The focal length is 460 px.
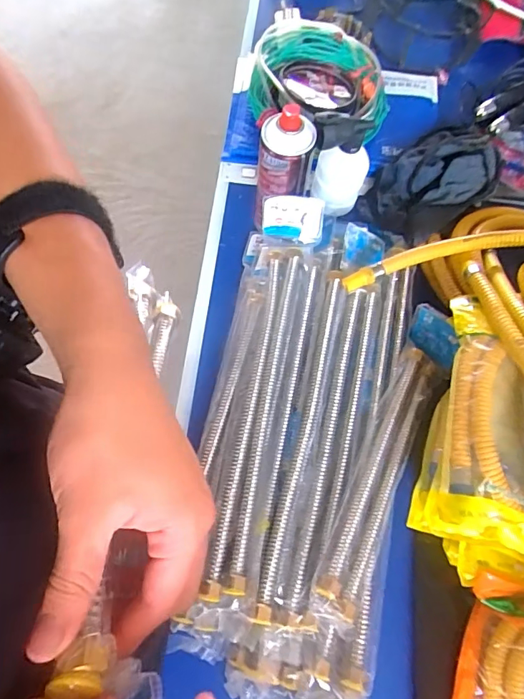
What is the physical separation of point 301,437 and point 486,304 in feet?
0.816

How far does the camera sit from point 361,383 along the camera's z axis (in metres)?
0.551

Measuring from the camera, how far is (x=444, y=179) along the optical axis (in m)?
0.630

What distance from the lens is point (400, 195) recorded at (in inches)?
25.17

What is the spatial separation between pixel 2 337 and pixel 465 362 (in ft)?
1.364

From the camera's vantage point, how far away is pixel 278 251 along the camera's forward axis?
588mm

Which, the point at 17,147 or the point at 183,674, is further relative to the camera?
the point at 183,674

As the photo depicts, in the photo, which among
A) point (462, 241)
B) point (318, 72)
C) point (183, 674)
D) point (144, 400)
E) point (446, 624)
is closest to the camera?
point (144, 400)

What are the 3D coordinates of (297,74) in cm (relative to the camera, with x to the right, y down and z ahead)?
(5.5, -42.6, 70.9)

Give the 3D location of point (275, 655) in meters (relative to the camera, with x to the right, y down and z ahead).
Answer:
(0.013, 0.289, 0.431)

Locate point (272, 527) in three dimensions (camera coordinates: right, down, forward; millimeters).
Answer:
(11, 185, 475)

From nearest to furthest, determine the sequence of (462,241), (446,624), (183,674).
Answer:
(183,674), (446,624), (462,241)

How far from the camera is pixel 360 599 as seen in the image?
44.5 centimetres

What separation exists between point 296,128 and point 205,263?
228 millimetres

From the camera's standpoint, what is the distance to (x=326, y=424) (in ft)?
1.712

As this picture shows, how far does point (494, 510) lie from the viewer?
1.354ft

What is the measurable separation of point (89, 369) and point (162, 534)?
8.1cm

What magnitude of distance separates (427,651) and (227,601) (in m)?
0.233

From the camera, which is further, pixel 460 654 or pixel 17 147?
pixel 460 654

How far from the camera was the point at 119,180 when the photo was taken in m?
1.571

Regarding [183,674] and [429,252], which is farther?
[429,252]

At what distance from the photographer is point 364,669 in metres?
0.432

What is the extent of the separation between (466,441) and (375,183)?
412mm
